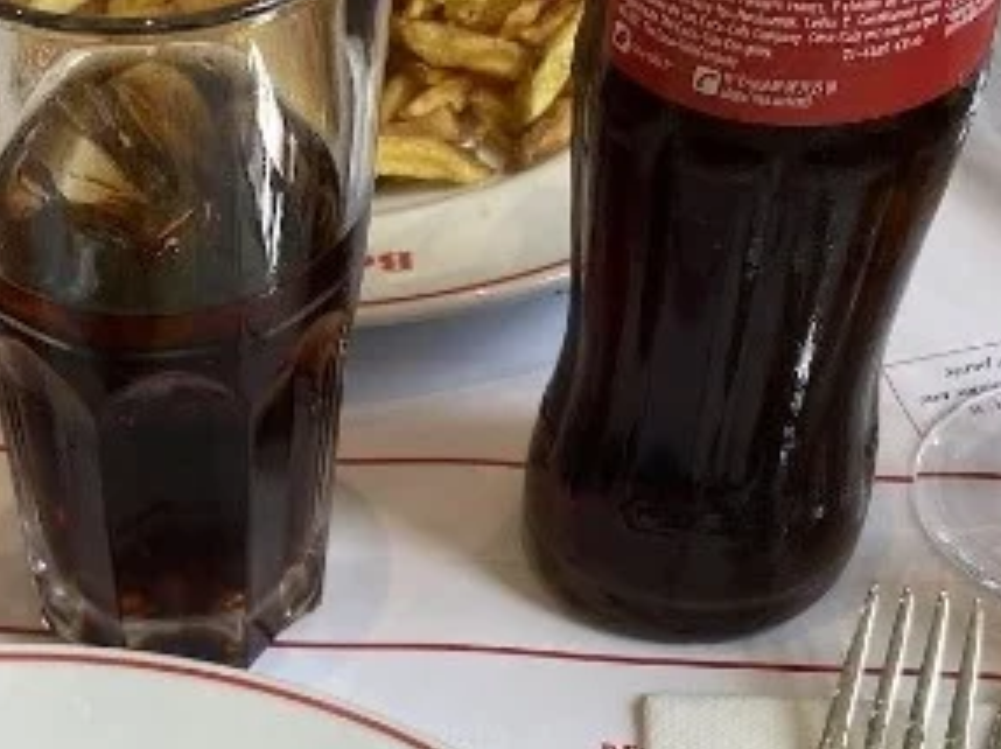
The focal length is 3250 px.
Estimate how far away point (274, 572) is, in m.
0.555
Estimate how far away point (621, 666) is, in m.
0.545
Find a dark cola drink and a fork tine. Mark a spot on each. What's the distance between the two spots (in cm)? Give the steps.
Dark cola drink: at (169, 351), depth ≈ 51.1 cm
Fork tine: at (957, 736), depth ≈ 51.6 cm
Offset in the image plane ≈ 13.9 cm
Depth offset = 51.6 - 51.1 = 0.5 cm
Straight-line distance = √(offset in the image plane² + depth offset²) = √(13.9² + 0.5²) = 13.9 cm
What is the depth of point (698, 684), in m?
0.542
